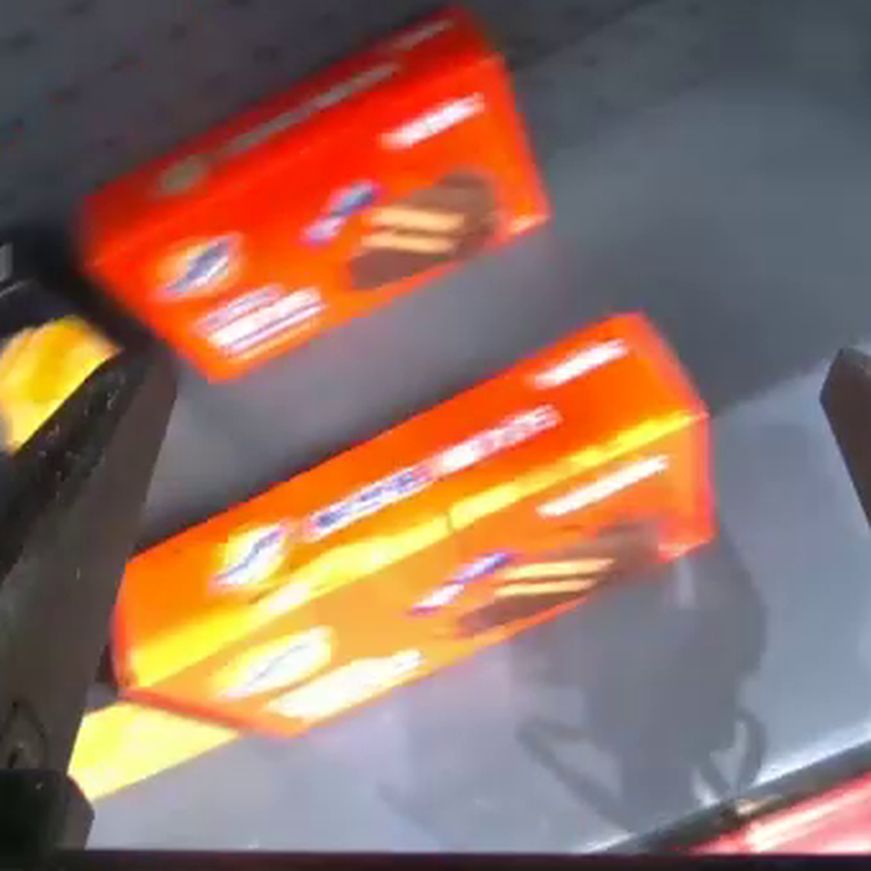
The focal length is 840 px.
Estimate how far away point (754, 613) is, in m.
0.292
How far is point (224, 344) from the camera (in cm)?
39.8
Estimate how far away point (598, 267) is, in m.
0.377
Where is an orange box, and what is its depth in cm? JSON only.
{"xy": [418, 549], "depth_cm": 23.3}
